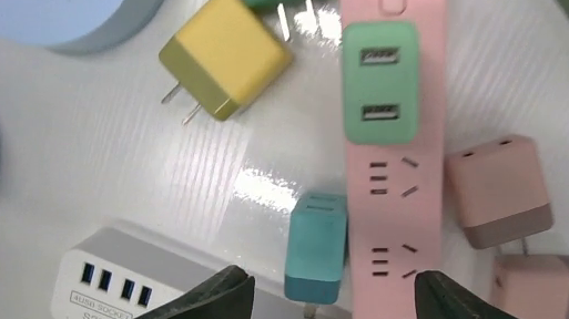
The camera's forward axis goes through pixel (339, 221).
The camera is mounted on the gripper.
Q1. Measured from the gripper fingertips, where does the white power strip sit? Use centimetres and the camera axes x right, y down, z forward, and give x, y, z.
A1. (-10.6, 0.6, 7.1)

Q2. How would the fingertips need to move, in centimetres along the camera axes x right, y down, z forward, to reach the round blue socket hub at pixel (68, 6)? Give x, y, z.
A2. (-11.3, -11.0, 3.4)

